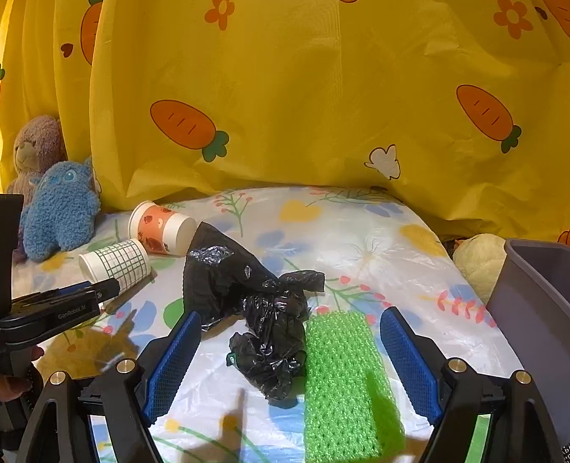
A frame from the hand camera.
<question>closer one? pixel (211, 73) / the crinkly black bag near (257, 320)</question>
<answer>The crinkly black bag near (257, 320).</answer>
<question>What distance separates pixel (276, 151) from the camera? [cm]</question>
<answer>41.1 cm.</answer>
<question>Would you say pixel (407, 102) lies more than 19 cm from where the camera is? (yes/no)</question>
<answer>Yes.</answer>
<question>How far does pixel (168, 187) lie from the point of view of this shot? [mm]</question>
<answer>444 mm.</answer>
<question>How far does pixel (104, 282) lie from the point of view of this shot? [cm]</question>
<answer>19.8 cm.</answer>
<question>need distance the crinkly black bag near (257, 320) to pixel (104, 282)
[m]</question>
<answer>0.149 m.</answer>
